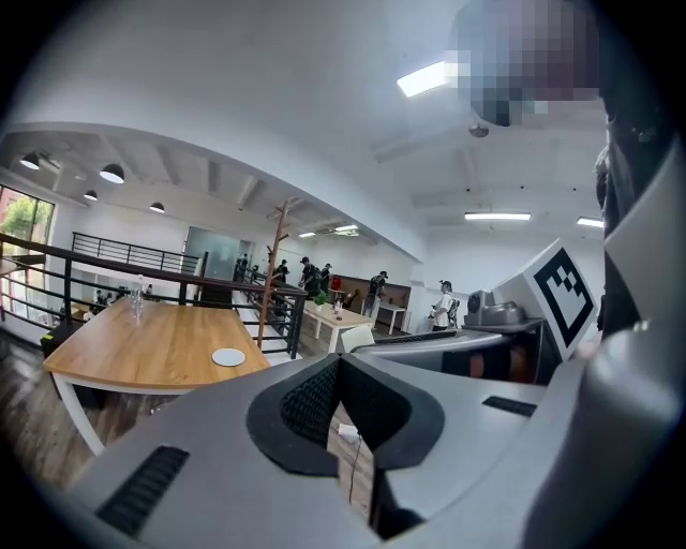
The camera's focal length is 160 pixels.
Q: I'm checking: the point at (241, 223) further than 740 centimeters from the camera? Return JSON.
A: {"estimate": false}
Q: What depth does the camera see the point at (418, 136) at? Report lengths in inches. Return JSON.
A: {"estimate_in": 68.3}
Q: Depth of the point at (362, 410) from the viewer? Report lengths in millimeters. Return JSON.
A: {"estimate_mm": 79}
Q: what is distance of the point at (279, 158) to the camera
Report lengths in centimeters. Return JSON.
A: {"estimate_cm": 144.3}
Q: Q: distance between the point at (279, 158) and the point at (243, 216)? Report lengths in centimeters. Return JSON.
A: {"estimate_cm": 527.7}
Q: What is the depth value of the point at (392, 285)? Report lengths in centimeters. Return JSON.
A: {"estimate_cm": 482.8}
